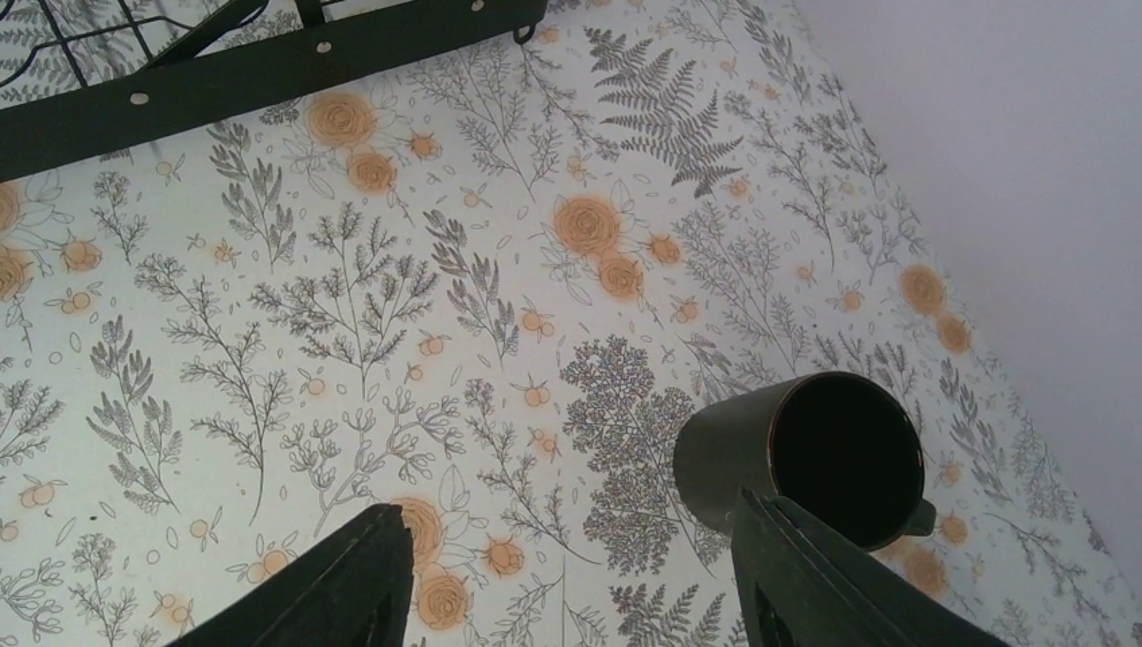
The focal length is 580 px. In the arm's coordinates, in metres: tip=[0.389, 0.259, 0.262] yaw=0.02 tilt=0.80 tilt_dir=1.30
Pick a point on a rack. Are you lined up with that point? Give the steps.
Rack: at (173, 90)
Where the gripper would land if it went straight down: (467, 520)
Error right in the picture ≈ -0.170 m
Error up in the picture ≈ 0.212 m
Picture right, in the arm's axes = (cos(yaw), sin(yaw)) = (cos(0.02), sin(0.02)) = (1.000, 0.020)
Picture up, in the arm's axes = (-sin(yaw), cos(yaw)) = (-0.020, 1.000)
Move = error right × picture right + error up × picture up = -0.170 × (1.000, 0.020) + 0.212 × (-0.020, 1.000) = (-0.174, 0.209) m
Target = tip + move = (0.389, 0.259) + (-0.174, 0.209) = (0.215, 0.468) m
Length of the move = √((-0.174)² + 0.209²) = 0.272 m
Lined up (within 0.02 m)? 0.272 ≥ 0.02, so no
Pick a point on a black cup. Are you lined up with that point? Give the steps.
Black cup: at (811, 441)
Where the gripper would land if it went straight down: (467, 520)
Error right in the picture ≈ 0.187 m
Error up in the picture ≈ 0.043 m
Picture right, in the arm's axes = (cos(yaw), sin(yaw)) = (cos(0.02), sin(0.02)) = (1.000, 0.020)
Picture up, in the arm's axes = (-sin(yaw), cos(yaw)) = (-0.020, 1.000)
Move = error right × picture right + error up × picture up = 0.187 × (1.000, 0.020) + 0.043 × (-0.020, 1.000) = (0.186, 0.047) m
Target = tip + move = (0.389, 0.259) + (0.186, 0.047) = (0.575, 0.306) m
Length of the move = √(0.186² + 0.047²) = 0.192 m
Lined up (within 0.02 m)? 0.192 ≥ 0.02, so no
